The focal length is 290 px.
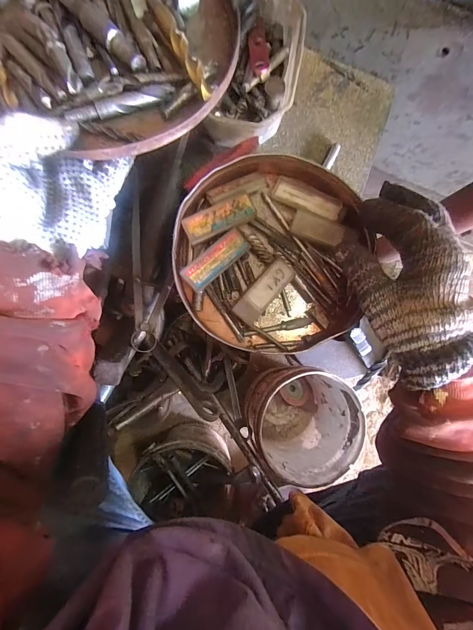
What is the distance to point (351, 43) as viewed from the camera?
37.1cm

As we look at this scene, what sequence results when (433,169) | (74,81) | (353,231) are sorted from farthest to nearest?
(433,169), (353,231), (74,81)

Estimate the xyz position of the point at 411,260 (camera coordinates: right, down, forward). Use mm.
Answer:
(143, -45, 238)

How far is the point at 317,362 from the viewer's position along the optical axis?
0.621 meters

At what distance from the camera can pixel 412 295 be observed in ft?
0.768

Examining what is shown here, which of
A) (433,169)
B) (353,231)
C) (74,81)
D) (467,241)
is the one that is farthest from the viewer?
(467,241)

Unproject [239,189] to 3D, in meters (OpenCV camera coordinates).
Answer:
(0.003, -0.131, 0.305)

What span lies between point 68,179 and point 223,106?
0.236 m

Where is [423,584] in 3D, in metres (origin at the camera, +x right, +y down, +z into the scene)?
(0.159, 0.230, 0.249)

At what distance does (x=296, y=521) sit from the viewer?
0.987ft

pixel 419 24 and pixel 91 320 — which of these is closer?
pixel 91 320

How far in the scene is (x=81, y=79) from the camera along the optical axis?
0.710 feet

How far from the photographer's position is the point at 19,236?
0.196 m

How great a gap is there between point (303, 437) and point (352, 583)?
1.448 feet

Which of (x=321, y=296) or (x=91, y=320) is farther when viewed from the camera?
(x=321, y=296)

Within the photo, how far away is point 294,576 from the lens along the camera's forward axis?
0.734 ft

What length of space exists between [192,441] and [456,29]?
659 millimetres

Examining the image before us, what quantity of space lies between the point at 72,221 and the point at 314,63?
392 mm

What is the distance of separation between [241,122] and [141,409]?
45.5cm

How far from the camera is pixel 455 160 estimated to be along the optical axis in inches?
19.05

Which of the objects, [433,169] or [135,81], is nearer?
[135,81]

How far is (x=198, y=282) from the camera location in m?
0.296

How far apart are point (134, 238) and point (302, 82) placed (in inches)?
12.14
